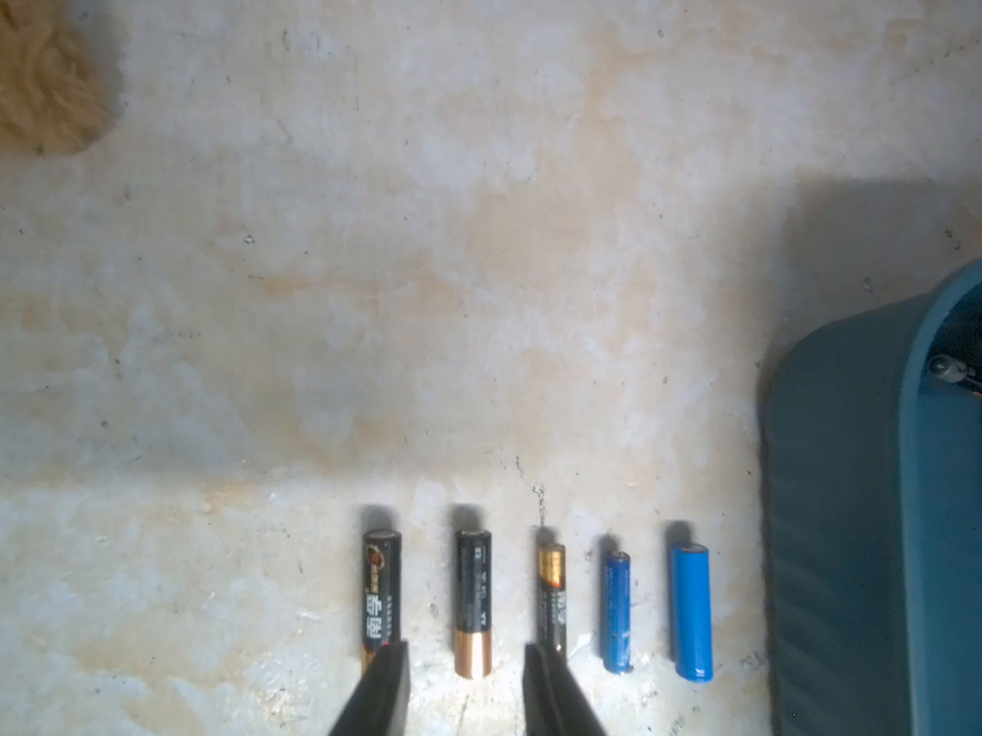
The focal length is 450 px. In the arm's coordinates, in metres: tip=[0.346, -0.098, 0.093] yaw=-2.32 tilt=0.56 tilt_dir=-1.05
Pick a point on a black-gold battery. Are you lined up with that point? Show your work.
Black-gold battery: pixel (550, 553)
Going straight down, the gripper lands at: (443, 561)
Gap right in the picture ≈ 0.040 m
Gap up in the picture ≈ 0.003 m
Picture right, in the arm's axes = (cos(yaw), sin(yaw)) = (cos(-2.32), sin(-2.32)) = (-0.681, -0.732)
Picture up, in the arm's axes = (-sin(yaw), cos(yaw)) = (0.732, -0.681)
Move = gap right × picture right + gap up × picture up = 0.040 × (-0.681, -0.732) + 0.003 × (0.732, -0.681) = (-0.025, -0.031) m
Target = tip + move = (0.346, -0.098) + (-0.025, -0.031) = (0.321, -0.129) m
Distance to move = √((-0.025)² + (-0.031)²) = 0.040 m
Lined up (within 0.02 m)? 0.040 ≥ 0.02, so no
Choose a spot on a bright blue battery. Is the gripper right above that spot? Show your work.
Bright blue battery: pixel (690, 559)
Going straight down, the gripper lands at: (443, 561)
Gap right in the picture ≈ 0.095 m
Gap up in the picture ≈ -0.001 m
Picture right, in the arm's axes = (cos(yaw), sin(yaw)) = (cos(-2.32), sin(-2.32)) = (-0.681, -0.732)
Picture up, in the arm's axes = (-sin(yaw), cos(yaw)) = (0.732, -0.681)
Move = gap right × picture right + gap up × picture up = 0.095 × (-0.681, -0.732) + (-0.001) × (0.732, -0.681) = (-0.065, -0.069) m
Target = tip + move = (0.346, -0.098) + (-0.065, -0.069) = (0.281, -0.167) m
Distance to move = √((-0.065)² + (-0.069)²) = 0.095 m
Lined up (within 0.02 m)? 0.095 ≥ 0.02, so no
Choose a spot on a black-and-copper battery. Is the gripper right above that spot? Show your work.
Black-and-copper battery: pixel (474, 637)
Going straight down, the gripper lands at: (443, 561)
Gap right in the picture ≈ 0.009 m
Gap up in the picture ≈ -0.023 m
Picture right, in the arm's axes = (cos(yaw), sin(yaw)) = (cos(-2.32), sin(-2.32)) = (-0.681, -0.732)
Picture up, in the arm's axes = (-sin(yaw), cos(yaw)) = (0.732, -0.681)
Move = gap right × picture right + gap up × picture up = 0.009 × (-0.681, -0.732) + (-0.023) × (0.732, -0.681) = (-0.023, 0.009) m
Target = tip + move = (0.346, -0.098) + (-0.023, 0.009) = (0.323, -0.089) m
Distance to move = √((-0.023)² + 0.009²) = 0.025 m
Lined up (within 0.02 m)? 0.025 ≥ 0.02, so no
